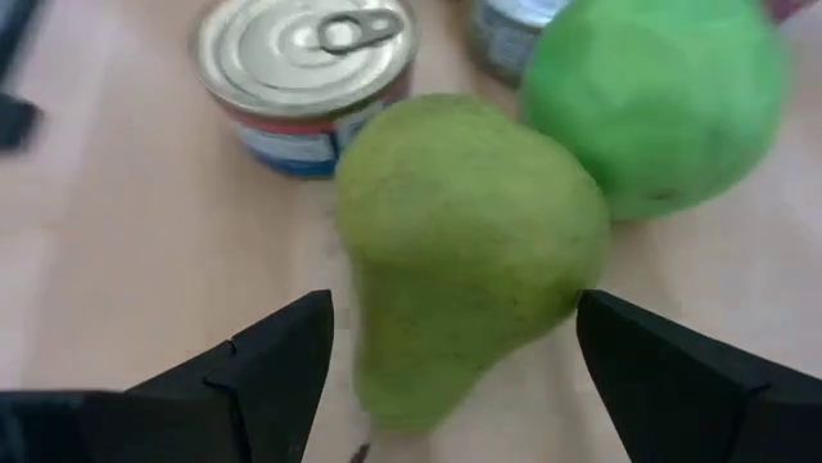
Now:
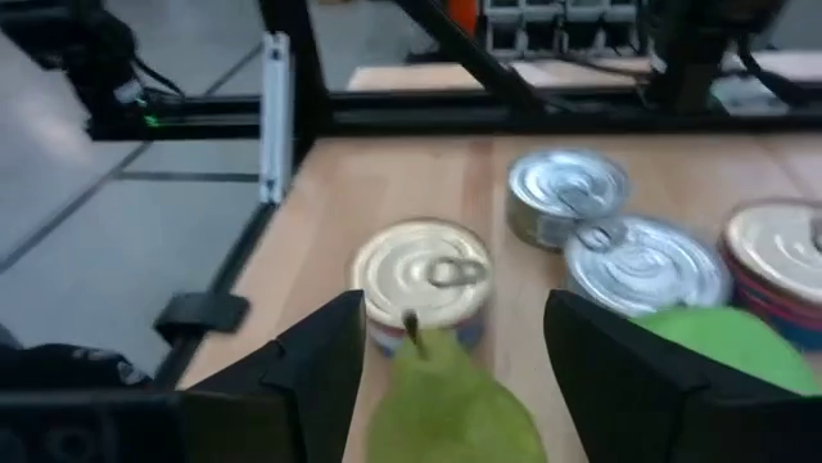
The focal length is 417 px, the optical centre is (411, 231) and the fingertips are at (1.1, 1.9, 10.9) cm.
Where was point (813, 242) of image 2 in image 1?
out of view
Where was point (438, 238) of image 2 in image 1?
out of view
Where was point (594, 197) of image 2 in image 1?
out of view
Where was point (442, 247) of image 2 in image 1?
[328, 2]
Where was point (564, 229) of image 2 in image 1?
out of view
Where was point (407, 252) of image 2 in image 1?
[280, 15]
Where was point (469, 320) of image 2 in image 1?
[394, 83]
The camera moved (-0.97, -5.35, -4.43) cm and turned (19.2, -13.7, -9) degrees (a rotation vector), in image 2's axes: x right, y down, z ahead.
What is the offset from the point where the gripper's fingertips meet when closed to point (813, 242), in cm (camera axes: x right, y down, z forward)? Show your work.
Match in image 1: out of view, so can't triangulate
Depth by eye: about 23.1 cm
Right of the camera: about 22.6 cm
Down from the camera: about 0.6 cm
Offset = (right, down, depth) - fingertips = (22.6, 0.6, 23.1) - (1.1, 1.9, 10.9) = (21.5, -1.3, 12.2) cm
If I closed now, would that point be between the fingertips? no
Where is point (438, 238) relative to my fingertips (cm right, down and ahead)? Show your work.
Match in image 1: out of view, so can't triangulate
Depth by eye: about 25.3 cm
Right of the camera = (x - centre x) * depth / focal length = (438 - 411) * 25.3 / 417 = 1.6 cm
Down from the camera = (y - centre y) * depth / focal length = (238 - 231) * 25.3 / 417 = 0.4 cm
Offset = (right, down, depth) - fingertips = (1.6, 0.4, 25.3) - (1.1, 1.9, 10.9) = (0.5, -1.5, 14.4) cm
If I closed now, would that point be between the fingertips? no
